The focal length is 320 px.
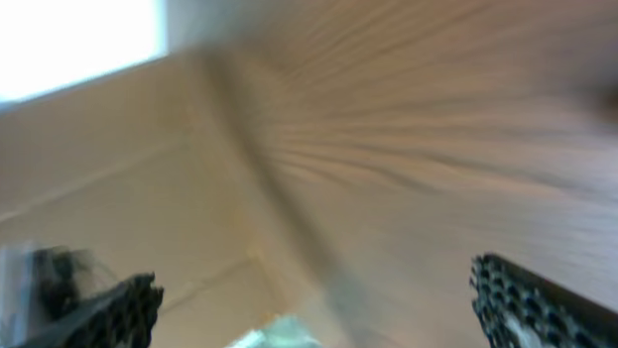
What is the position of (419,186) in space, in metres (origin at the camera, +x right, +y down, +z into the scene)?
(0.064, 0.008, 0.189)

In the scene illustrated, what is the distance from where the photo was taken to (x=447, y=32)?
129 millimetres

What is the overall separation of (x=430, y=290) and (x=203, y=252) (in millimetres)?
741

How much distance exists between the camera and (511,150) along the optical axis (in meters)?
0.129

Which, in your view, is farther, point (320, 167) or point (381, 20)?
point (320, 167)

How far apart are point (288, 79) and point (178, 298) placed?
770 millimetres

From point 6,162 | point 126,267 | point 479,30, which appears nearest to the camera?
point 479,30

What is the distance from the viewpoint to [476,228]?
16.5 centimetres

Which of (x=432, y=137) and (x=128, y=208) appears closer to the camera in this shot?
(x=432, y=137)

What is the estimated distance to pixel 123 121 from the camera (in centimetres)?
76.3

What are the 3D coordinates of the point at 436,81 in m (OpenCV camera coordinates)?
(0.057, -0.041, 0.145)

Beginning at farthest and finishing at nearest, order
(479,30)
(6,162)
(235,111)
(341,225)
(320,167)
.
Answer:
(6,162) > (235,111) > (341,225) > (320,167) > (479,30)

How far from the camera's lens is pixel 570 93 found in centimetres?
10.3

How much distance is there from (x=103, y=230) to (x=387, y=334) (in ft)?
2.317

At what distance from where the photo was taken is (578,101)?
0.334 ft

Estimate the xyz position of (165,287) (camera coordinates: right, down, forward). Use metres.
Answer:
(-0.373, 0.293, 0.824)

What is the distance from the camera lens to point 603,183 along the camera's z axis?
0.348ft

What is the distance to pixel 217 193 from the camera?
870 mm

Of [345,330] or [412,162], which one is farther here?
[345,330]

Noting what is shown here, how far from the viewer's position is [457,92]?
0.138 meters

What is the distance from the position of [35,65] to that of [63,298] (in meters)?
0.625

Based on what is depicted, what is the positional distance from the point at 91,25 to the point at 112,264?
542mm

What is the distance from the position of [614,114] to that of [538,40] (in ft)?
0.103
